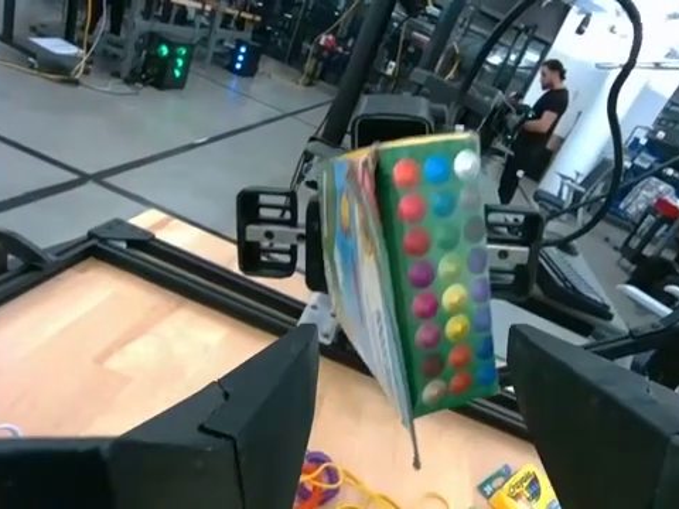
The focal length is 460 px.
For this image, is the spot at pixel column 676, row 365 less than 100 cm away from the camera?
yes
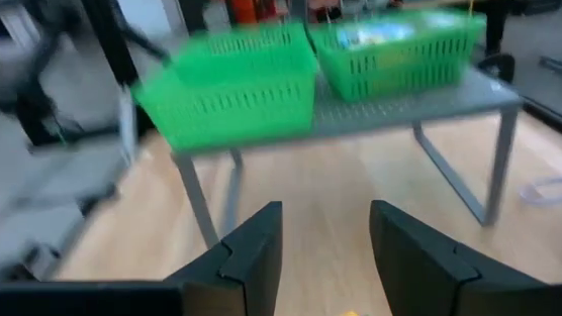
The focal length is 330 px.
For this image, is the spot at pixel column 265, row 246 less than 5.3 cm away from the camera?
no
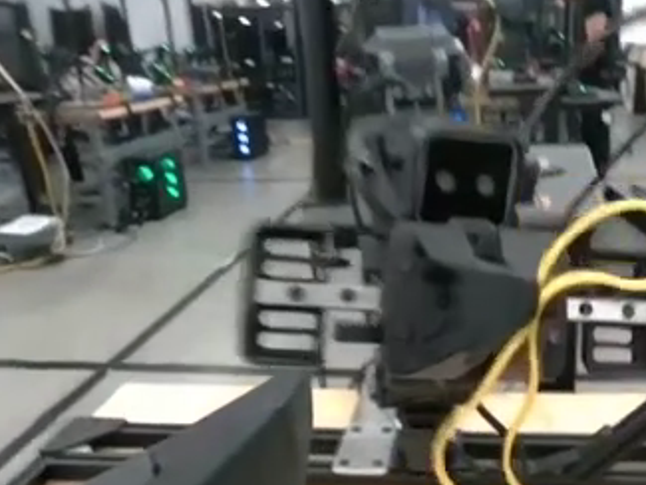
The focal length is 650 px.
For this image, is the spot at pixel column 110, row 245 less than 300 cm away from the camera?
no
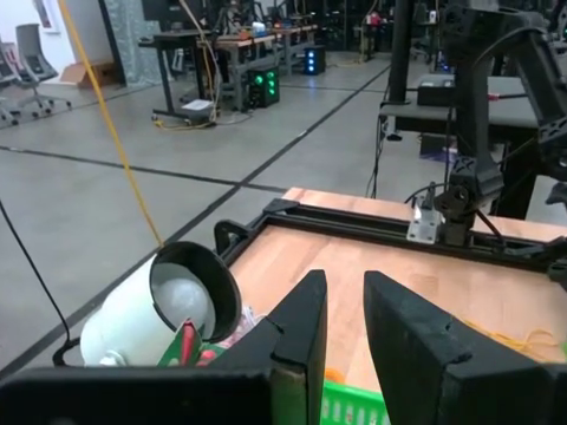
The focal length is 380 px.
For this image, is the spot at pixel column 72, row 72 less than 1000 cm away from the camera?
yes
